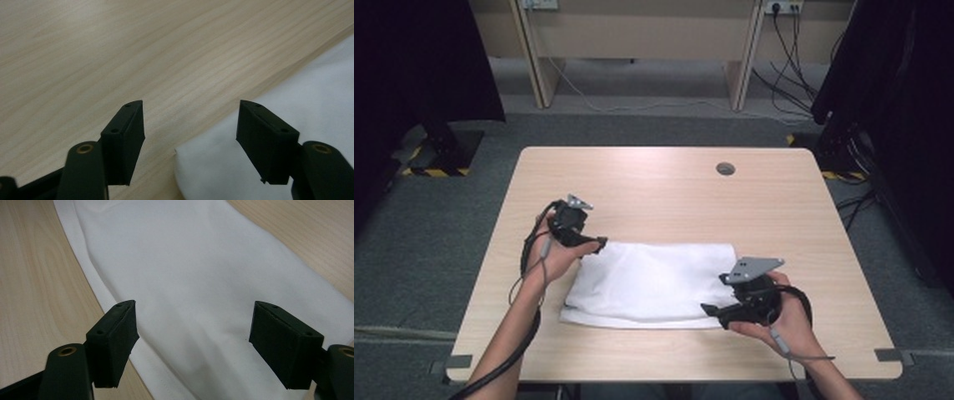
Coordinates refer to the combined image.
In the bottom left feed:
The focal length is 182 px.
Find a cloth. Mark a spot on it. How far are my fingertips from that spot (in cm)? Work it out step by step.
Where the fingertips would meet: at (191, 310), depth ≈ 11.2 cm
Cloth: at (200, 283), depth ≈ 17.9 cm
Ahead = object depth - fingertip depth = 17.9 - 11.2 = 6.7 cm
Right of the fingertips ≈ 1.5 cm
Down from the fingertips ≈ -2.3 cm
Distance = √(ahead² + right² + down²) = √(6.7² + 1.5² + (-2.3)²) = 7.2 cm
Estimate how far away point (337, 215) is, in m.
0.235
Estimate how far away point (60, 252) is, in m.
0.195
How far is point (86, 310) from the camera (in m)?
0.164
